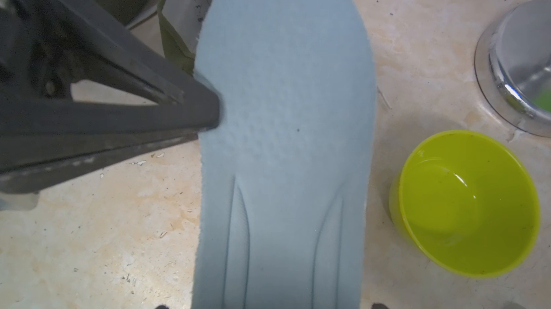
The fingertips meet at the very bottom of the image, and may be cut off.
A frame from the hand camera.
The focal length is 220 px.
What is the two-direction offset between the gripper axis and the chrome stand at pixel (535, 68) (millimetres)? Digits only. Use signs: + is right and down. 265, -83
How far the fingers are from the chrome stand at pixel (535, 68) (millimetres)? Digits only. 337
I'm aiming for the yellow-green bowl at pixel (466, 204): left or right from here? right
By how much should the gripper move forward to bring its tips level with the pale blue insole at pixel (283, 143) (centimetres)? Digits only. 2.6
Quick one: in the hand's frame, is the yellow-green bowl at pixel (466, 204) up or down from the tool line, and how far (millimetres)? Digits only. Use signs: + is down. 29
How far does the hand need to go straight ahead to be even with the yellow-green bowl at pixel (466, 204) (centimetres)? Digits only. 12.5
